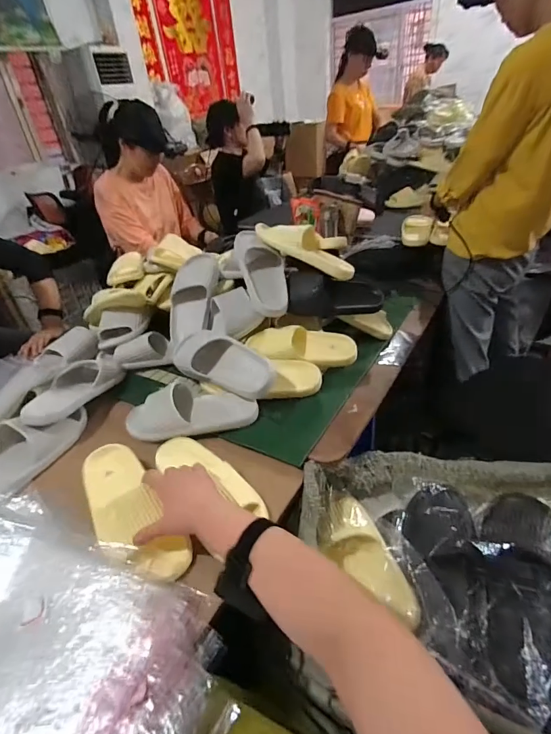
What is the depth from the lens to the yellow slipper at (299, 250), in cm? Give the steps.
Opposite edges: (255, 227), (354, 271)
Real span parallel to the image plane ~ 25.4 cm
Span in pixels = sqrt((354 - 255)**2 + (271 - 227)**2) = 108 px
Focal length ~ 380 px
Distance from the camera = focal length * real span / span in pixels = 380 * 25.4 / 108 = 89.4 cm
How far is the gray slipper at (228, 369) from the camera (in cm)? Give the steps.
Opposite edges: (178, 346), (270, 382)
Real span parallel to the image plane ~ 21.4 cm
Span in pixels = sqrt((270 - 178)**2 + (382 - 346)**2) = 99 px
Distance from the camera = focal length * real span / span in pixels = 380 * 21.4 / 99 = 82.1 cm
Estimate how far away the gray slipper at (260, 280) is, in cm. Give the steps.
Opposite edges: (248, 230), (280, 317)
Real span parallel to the image plane ~ 22.2 cm
Span in pixels = sqrt((280 - 248)**2 + (317 - 230)**2) = 93 px
Distance from the camera = focal length * real span / span in pixels = 380 * 22.2 / 93 = 90.7 cm
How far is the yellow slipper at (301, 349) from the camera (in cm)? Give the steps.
Opposite edges: (249, 337), (357, 358)
Real span parallel to the image plane ~ 24.8 cm
Span in pixels = sqrt((357 - 249)**2 + (358 - 337)**2) = 110 px
Distance from the camera = focal length * real span / span in pixels = 380 * 24.8 / 110 = 85.7 cm
